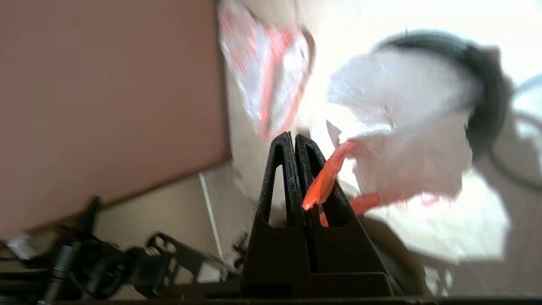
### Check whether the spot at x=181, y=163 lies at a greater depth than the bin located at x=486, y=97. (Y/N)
Y

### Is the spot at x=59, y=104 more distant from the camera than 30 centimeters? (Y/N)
Y

